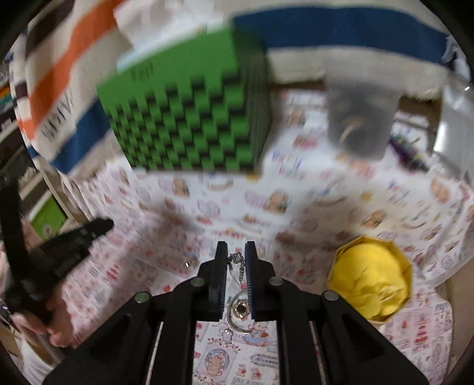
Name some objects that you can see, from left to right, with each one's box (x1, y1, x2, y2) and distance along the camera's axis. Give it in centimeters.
- green tissue box: [97, 29, 271, 171], 13.1 cm
- clear plastic container: [324, 52, 403, 160], 11.5 cm

